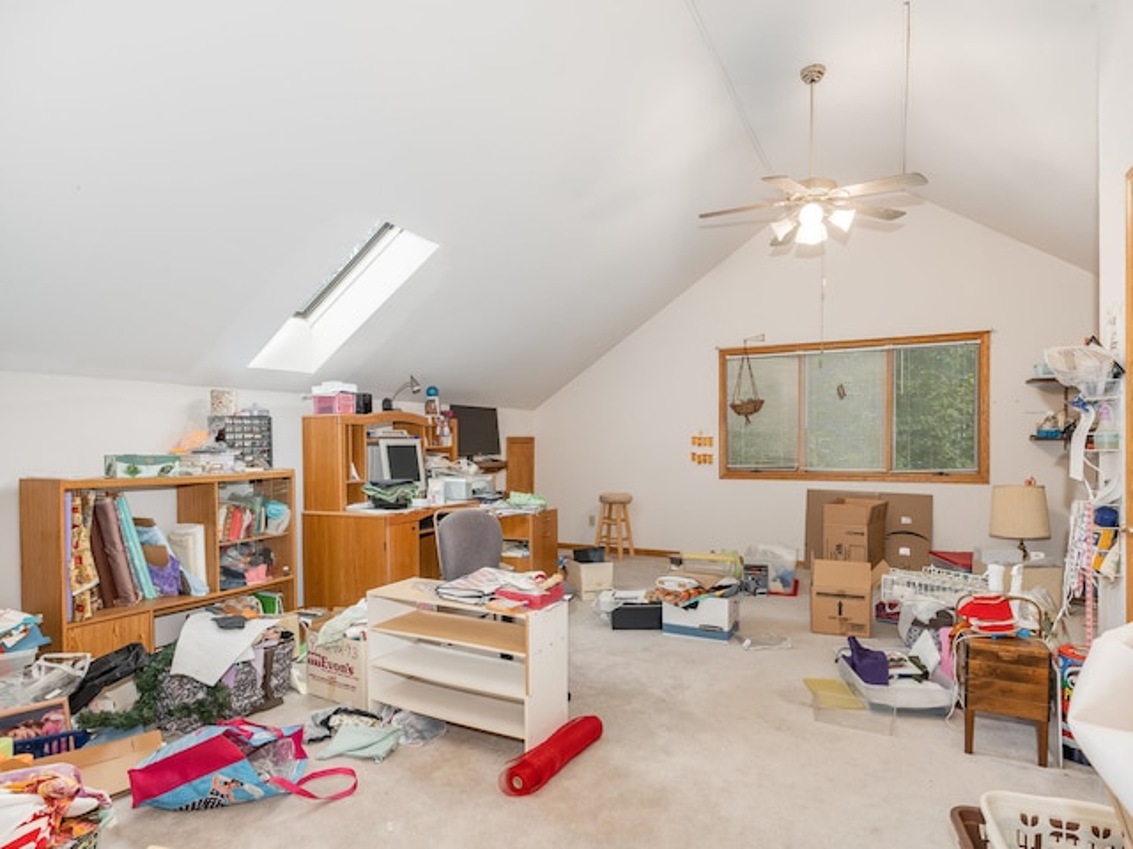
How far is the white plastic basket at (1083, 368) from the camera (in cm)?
261.9
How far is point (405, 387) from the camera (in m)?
5.373
